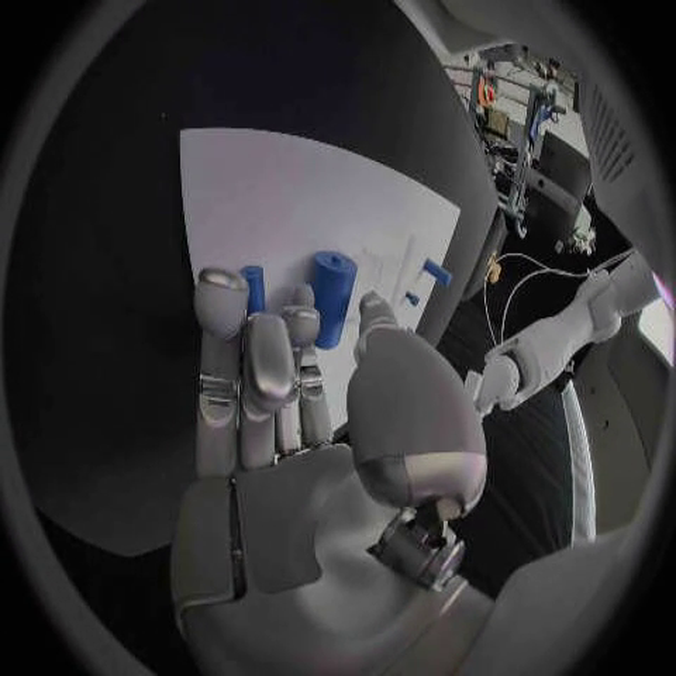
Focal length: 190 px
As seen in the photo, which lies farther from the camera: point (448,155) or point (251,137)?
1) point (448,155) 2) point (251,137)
1

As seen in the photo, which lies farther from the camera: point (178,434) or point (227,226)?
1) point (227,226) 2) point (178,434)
2

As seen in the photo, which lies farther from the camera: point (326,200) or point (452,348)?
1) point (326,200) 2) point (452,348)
2

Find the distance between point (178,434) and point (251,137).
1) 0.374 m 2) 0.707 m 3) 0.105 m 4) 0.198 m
4

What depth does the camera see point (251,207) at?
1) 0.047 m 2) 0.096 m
2

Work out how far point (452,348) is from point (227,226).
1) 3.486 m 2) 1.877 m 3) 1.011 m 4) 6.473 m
2

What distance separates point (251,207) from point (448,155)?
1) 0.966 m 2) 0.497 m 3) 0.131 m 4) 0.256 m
4

